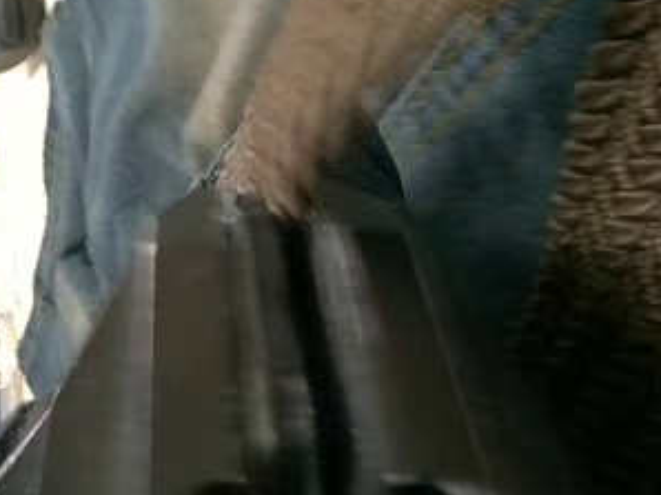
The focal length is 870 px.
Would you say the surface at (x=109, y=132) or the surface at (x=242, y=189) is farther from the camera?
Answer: the surface at (x=109, y=132)
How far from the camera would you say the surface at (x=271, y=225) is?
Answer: approximately 78 millimeters
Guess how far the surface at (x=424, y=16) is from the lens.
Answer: approximately 74 millimeters
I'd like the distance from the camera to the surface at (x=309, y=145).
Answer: approximately 79 millimeters
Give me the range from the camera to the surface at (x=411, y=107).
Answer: approximately 106 millimeters
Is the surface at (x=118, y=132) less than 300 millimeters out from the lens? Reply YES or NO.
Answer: YES
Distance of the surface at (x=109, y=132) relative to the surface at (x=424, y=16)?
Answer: approximately 209 millimeters
